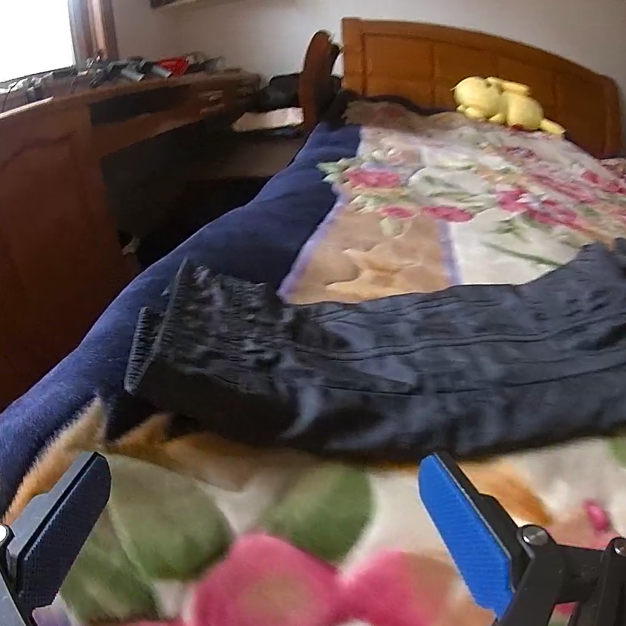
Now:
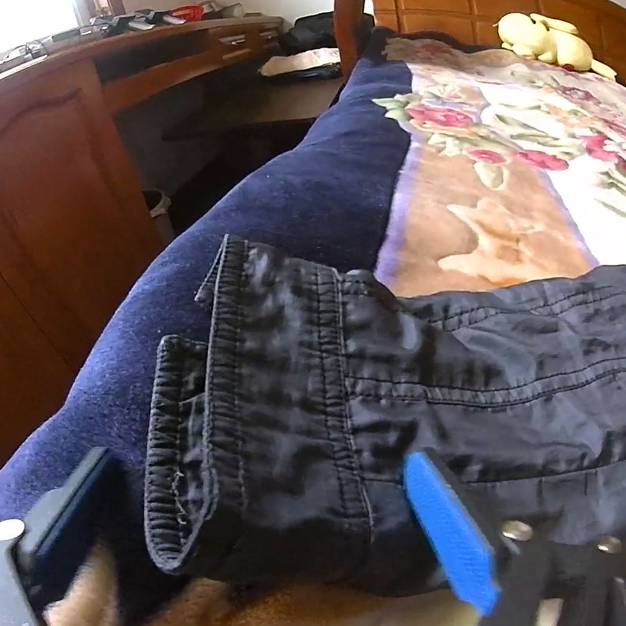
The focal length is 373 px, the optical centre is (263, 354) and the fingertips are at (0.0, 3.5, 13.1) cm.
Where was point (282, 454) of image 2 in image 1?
[198, 351]
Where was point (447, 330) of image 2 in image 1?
[316, 322]
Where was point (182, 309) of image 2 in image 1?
[152, 299]
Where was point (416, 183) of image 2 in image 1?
[327, 234]
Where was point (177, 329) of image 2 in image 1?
[150, 305]
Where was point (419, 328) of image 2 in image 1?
[293, 312]
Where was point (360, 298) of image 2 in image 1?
[260, 295]
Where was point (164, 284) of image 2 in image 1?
[143, 287]
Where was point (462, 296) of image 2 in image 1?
[335, 304]
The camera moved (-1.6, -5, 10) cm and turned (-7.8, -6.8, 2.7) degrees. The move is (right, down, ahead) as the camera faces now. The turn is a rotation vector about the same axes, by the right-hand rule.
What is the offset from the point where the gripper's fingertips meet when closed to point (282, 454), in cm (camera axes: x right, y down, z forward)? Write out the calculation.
In image 1: (198, 351)
Lens distortion: small
Corrected for the turn = (198, 351) rotated by (7.8, 6.8, -2.7) degrees = (241, 302)
Shift in y = 302 - 454 = -152 px
Pixels from centre = 302 - 354 = -52 px
Depth = (focal length · move down - pixels from centre · move ahead) / shift = (373 · (-5) - (-52) · 10) / (-152) = (-1865 - (-520)) / (-152) = -1345 / (-152) = 8.8 cm
Right of the camera = (x - centre x) · depth / focal length = (282 - 263) · 8.8 / 373 = 0.4 cm
Down from the camera = (y - centre y) · depth / focal length = (454 - 354) · 8.8 / 373 = 2.4 cm
From the fingertips = (right, down, depth) - fingertips = (0.4, 2.4, 8.8) - (0.0, 3.5, 13.1) = (0.4, -1.1, -4.3) cm
Between the fingers? no
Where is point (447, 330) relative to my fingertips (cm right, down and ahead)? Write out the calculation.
In image 1: (316, 322)
Lens distortion: too large to triangulate
Depth ≈ 14.8 cm
Right of the camera ≈ 8.0 cm
Down from the camera ≈ -1.0 cm
From the fingertips = (right, down, depth) - fingertips = (8.0, -1.0, 14.8) - (0.0, 3.5, 13.1) = (8.0, -4.5, 1.7) cm
Between the fingers? no
